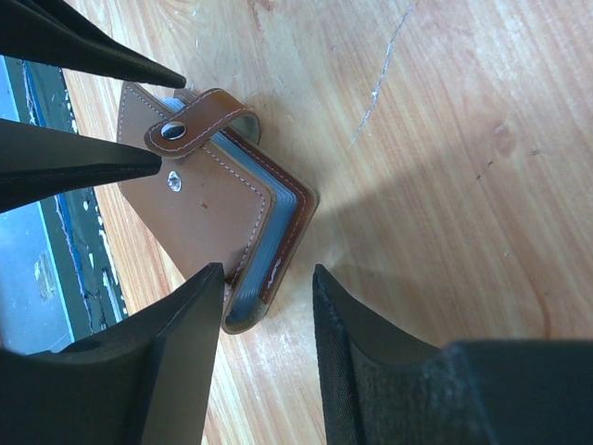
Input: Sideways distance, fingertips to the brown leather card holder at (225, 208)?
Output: 1.5cm left
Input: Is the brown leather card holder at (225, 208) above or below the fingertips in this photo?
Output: Above
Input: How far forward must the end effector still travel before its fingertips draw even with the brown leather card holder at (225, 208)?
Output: Approx. 1.9cm
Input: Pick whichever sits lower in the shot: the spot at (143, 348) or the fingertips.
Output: The spot at (143, 348)
